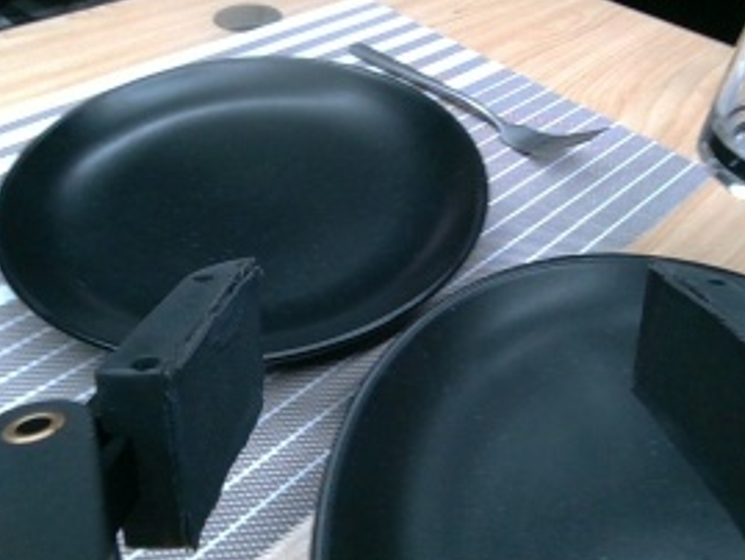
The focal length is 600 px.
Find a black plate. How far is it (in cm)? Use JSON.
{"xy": [281, 162], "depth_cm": 30.7}
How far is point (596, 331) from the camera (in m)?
0.223
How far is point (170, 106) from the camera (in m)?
0.319
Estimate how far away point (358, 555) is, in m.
0.153
